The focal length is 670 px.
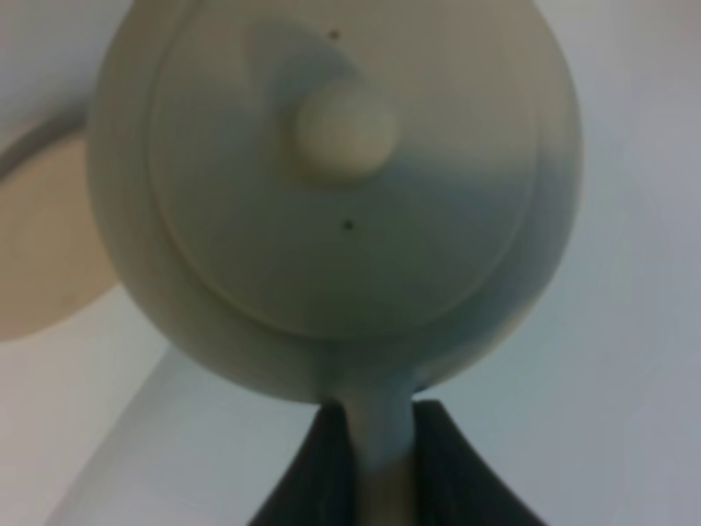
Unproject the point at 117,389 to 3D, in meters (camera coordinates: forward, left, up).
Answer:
(0.456, 0.159, -0.085)

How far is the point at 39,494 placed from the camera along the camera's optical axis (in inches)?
18.79

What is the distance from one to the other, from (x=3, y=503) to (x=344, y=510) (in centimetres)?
42.2

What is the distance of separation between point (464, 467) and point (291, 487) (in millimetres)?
23

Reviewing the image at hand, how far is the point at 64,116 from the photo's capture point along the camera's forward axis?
0.218 meters

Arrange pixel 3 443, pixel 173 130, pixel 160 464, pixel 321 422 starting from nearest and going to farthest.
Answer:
pixel 321 422 → pixel 173 130 → pixel 3 443 → pixel 160 464

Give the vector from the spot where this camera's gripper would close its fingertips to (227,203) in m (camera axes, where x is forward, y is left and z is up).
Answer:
(0.042, 0.033, 0.045)

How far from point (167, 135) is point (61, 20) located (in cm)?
5.8

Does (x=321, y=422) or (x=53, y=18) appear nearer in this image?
(x=321, y=422)

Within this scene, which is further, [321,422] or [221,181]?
[221,181]

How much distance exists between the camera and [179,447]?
49.2cm

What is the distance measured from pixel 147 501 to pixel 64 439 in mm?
96

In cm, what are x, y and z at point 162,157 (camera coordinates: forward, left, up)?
(16.2, 4.6, 2.6)

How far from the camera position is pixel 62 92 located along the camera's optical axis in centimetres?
20.8

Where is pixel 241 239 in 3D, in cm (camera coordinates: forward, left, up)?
(16.2, 2.7, 0.6)

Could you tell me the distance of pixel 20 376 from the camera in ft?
1.079

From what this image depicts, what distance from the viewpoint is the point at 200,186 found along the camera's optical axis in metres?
0.162

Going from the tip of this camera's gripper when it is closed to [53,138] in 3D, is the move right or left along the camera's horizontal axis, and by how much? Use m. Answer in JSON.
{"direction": "left", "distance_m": 0.101}

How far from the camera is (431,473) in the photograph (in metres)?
0.093

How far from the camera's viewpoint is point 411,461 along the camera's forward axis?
10.7 cm

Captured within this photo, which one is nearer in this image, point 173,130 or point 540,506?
point 173,130

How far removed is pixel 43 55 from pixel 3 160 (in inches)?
1.56

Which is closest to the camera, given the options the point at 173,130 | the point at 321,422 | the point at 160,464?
the point at 321,422

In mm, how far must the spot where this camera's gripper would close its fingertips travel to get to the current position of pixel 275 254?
57

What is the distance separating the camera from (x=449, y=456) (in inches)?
3.70

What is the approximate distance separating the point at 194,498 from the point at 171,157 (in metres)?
0.397

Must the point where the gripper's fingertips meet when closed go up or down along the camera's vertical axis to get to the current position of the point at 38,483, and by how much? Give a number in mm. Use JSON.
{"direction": "down", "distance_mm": 120}
